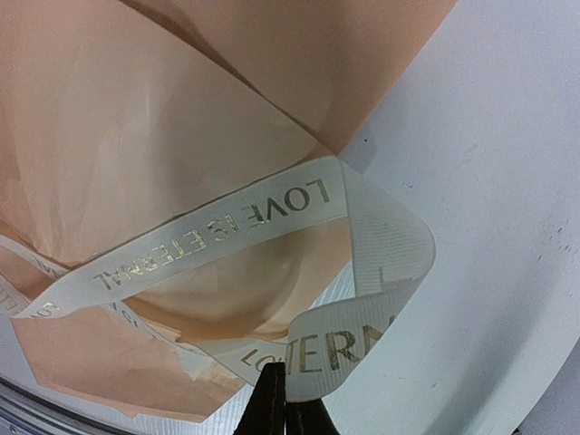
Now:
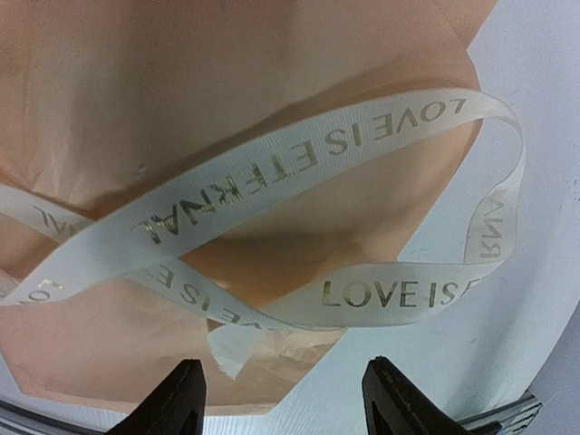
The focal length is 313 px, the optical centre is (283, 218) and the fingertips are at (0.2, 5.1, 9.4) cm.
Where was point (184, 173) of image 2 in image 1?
[121, 246]
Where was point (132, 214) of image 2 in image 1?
[93, 269]
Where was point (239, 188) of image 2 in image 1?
[155, 260]
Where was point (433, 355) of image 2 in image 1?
[380, 397]
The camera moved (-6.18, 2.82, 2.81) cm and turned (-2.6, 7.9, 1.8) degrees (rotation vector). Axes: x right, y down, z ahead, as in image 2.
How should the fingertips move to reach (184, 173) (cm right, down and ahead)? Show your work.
In image 1: (121, 246)
Lens distortion: too large to triangulate
Depth by eye: about 8.9 cm
Right of the camera = (x - centre x) * depth / focal length = (184 - 283) * 8.9 / 313 = -2.8 cm
Down from the camera = (y - centre y) * depth / focal length = (173 - 218) * 8.9 / 313 = -1.3 cm
From the fingertips = (right, down, depth) - fingertips = (-2.8, -1.3, 8.9) - (0.2, 5.1, 9.4) = (-3.0, -6.4, -0.5) cm
Between the fingers? no
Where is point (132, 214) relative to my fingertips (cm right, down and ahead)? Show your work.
In image 1: (93, 269)
Lens distortion: too large to triangulate
Depth by eye: about 9.1 cm
Right of the camera: about -4.7 cm
Down from the camera: about -0.1 cm
From the fingertips = (right, down, depth) - fingertips = (-4.7, -0.1, 9.1) - (0.2, 5.1, 9.4) = (-4.9, -5.2, -0.3) cm
Between the fingers? no
